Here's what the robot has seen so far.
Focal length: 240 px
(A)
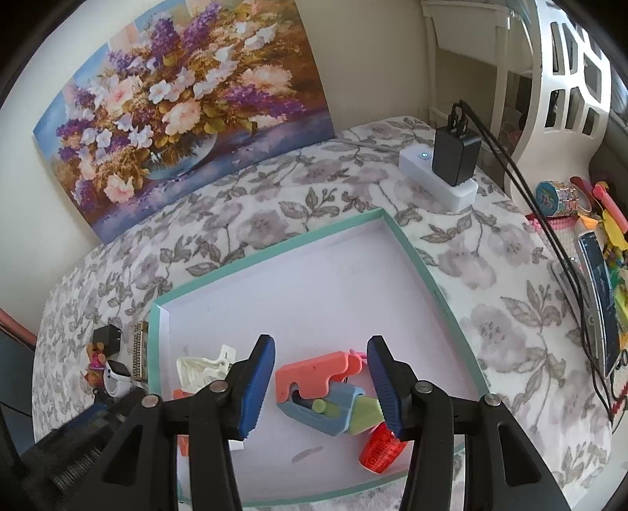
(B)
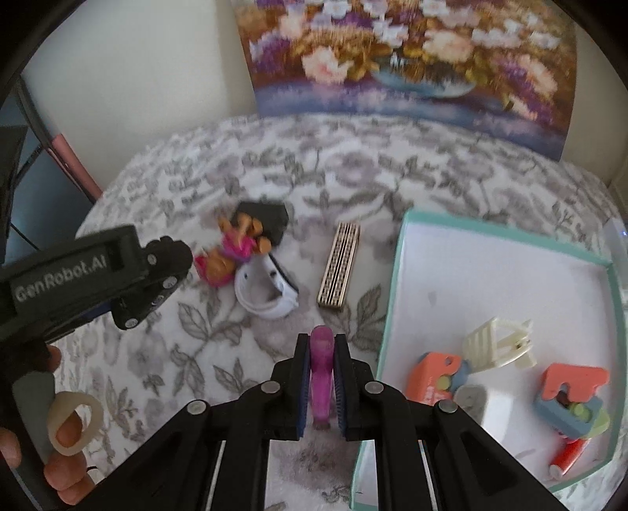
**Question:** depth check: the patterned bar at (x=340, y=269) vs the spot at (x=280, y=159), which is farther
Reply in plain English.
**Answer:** When the patterned bar at (x=340, y=269) and the spot at (x=280, y=159) are compared by camera distance, the farther is the spot at (x=280, y=159).

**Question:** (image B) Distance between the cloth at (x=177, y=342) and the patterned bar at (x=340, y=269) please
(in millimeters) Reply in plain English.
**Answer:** Measured in 3D, the distance from the cloth at (x=177, y=342) to the patterned bar at (x=340, y=269) is 175 mm.

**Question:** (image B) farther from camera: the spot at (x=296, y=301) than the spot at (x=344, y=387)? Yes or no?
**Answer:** yes

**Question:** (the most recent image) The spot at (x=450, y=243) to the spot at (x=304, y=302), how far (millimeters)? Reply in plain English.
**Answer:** The distance from the spot at (x=450, y=243) to the spot at (x=304, y=302) is 144 mm.

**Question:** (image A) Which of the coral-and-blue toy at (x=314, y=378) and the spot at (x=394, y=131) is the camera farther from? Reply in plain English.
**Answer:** Of the coral-and-blue toy at (x=314, y=378) and the spot at (x=394, y=131), the one with the larger depth is the spot at (x=394, y=131).

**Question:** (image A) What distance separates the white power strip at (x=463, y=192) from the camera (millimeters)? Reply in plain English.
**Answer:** The distance from the camera to the white power strip at (x=463, y=192) is 236 mm.

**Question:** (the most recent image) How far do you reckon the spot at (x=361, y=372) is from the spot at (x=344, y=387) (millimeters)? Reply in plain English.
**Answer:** Straight-line distance, the spot at (x=361, y=372) to the spot at (x=344, y=387): 14 mm.

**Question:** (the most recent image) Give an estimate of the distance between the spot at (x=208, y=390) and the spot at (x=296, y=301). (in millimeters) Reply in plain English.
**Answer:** In the real scene, the spot at (x=208, y=390) and the spot at (x=296, y=301) are separated by 114 mm, point to point.

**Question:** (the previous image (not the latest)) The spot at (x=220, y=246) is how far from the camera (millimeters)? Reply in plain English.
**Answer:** Relative to the camera, the spot at (x=220, y=246) sits at a depth of 305 mm.

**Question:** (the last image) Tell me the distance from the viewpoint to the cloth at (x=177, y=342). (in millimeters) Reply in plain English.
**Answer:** The distance between the lens and the cloth at (x=177, y=342) is 207 mm.

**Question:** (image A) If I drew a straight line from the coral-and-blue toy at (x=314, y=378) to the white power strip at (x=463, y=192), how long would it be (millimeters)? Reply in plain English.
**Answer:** Between the coral-and-blue toy at (x=314, y=378) and the white power strip at (x=463, y=192), the distance is 256 mm.

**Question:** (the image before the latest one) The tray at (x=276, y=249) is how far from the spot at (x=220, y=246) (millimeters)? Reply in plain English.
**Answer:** Taking depth into account, the spot at (x=220, y=246) and the tray at (x=276, y=249) are 108 mm apart.

